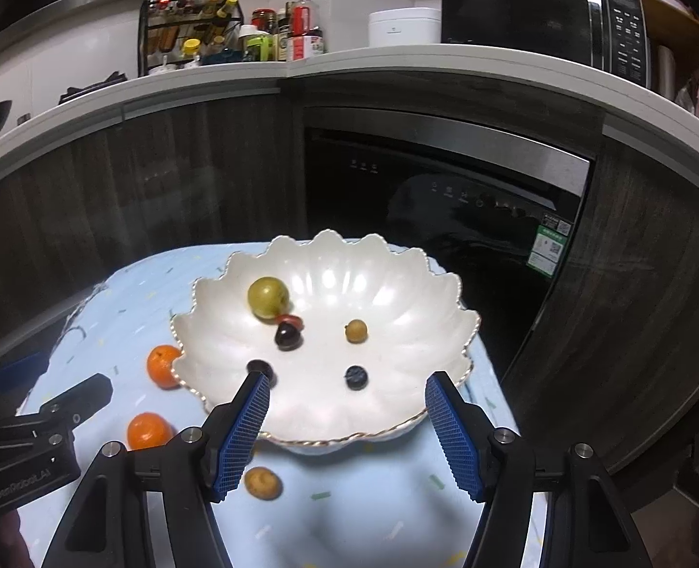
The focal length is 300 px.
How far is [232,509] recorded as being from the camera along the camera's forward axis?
165 mm

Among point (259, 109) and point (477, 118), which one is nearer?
point (477, 118)

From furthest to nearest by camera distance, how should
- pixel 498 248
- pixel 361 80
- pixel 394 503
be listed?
pixel 361 80
pixel 498 248
pixel 394 503

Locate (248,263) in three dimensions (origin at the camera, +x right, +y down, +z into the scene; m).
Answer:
(-0.123, -0.026, 0.351)

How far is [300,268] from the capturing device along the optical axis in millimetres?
377

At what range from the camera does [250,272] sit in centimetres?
35.1

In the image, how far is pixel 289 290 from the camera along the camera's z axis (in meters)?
0.369

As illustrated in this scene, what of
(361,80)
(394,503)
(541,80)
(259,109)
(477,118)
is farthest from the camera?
(259,109)

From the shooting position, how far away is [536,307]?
0.387 metres

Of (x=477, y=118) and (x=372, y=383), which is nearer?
(x=372, y=383)

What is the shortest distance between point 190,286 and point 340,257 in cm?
22.8

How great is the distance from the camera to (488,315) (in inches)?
18.29

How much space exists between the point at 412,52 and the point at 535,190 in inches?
10.39

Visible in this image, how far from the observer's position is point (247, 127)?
0.578 metres

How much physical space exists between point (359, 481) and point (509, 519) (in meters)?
0.184

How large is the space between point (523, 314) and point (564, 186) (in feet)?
0.688

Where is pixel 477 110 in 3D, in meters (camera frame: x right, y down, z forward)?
(0.180, -0.245, 0.338)

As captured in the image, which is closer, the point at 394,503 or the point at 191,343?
the point at 394,503

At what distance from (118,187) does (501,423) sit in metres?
0.711

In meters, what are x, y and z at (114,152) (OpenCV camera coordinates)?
(-0.449, -0.260, 0.397)

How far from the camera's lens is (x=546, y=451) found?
0.212ft

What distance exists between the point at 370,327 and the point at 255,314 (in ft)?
0.442

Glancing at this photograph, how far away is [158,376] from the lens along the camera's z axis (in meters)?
0.241
